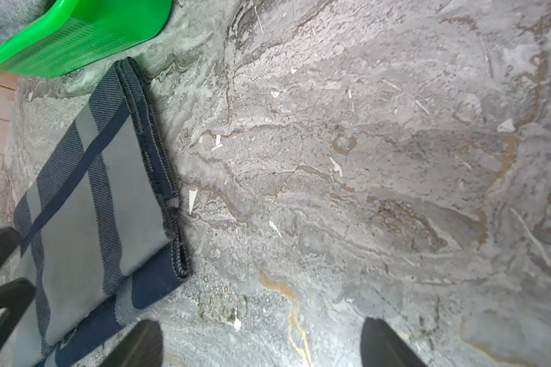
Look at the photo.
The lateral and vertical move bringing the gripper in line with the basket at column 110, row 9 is fourteen centimetres to the left and eight centimetres up.
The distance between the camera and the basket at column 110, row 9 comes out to twenty-seven centimetres.
